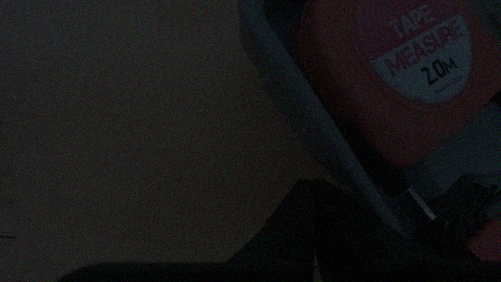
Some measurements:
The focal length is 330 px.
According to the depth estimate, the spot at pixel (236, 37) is 14.4 cm from the camera.
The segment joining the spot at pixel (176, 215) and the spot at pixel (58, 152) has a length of 5.4 cm.
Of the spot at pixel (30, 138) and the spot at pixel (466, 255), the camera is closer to the spot at pixel (466, 255).
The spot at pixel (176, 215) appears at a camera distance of 14.3 cm.
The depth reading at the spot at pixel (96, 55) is 14.3 cm.
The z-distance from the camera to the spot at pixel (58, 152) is 14.2 cm.
